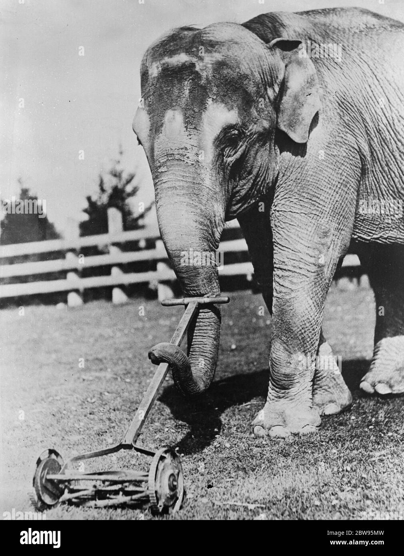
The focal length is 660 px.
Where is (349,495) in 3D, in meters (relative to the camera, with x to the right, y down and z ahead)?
(0.87, 1.28, 3.91)

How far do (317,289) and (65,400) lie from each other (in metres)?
2.56

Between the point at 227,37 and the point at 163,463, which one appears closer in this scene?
the point at 163,463

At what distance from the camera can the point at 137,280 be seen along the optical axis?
10.2 metres

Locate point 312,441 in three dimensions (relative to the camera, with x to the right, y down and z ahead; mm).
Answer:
(768, 1141, 4621)

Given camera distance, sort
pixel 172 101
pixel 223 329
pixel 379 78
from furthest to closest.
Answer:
pixel 223 329, pixel 379 78, pixel 172 101

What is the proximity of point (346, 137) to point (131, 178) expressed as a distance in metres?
5.09

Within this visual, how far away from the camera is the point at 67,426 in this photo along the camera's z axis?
528 centimetres

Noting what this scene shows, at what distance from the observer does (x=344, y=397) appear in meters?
5.36

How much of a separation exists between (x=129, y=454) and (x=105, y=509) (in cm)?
85

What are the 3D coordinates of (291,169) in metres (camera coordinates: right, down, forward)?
(0.64, -0.79, 4.78)

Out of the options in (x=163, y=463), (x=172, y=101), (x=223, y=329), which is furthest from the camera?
(x=223, y=329)

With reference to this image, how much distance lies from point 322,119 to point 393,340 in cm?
223

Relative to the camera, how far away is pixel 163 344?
146 inches

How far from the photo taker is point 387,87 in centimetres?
517

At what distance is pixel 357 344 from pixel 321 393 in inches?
94.0

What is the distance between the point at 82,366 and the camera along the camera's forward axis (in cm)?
693

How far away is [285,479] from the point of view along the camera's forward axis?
407 cm

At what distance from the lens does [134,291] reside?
10.4m
